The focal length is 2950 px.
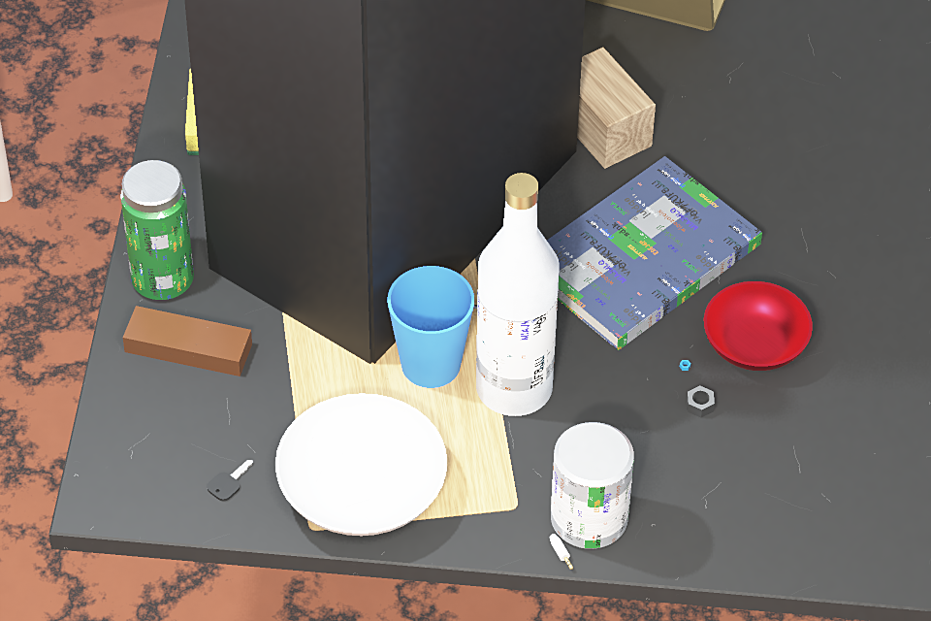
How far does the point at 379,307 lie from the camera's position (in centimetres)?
287.4

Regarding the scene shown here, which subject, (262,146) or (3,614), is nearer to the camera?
(262,146)

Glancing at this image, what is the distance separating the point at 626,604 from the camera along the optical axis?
3.83 metres

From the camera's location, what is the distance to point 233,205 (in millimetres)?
2892

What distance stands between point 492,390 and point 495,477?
0.09m

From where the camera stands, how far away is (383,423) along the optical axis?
286.4 centimetres

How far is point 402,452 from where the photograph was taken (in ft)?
9.37

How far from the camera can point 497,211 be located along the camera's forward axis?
9.861ft

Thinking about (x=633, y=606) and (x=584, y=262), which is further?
(x=633, y=606)

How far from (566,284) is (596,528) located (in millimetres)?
311

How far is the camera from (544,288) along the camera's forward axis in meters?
2.75

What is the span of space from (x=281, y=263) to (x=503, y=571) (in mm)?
385

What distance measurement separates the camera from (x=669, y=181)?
10.044ft

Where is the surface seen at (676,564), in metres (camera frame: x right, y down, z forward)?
(0.199, 0.240, 2.789)

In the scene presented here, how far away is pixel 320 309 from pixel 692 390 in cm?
37.6

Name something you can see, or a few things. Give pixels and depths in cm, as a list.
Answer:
- cup (431, 323): 292.8 cm

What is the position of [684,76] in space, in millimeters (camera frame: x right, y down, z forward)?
(236, -253, 3181)

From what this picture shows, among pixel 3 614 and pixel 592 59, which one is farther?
pixel 3 614
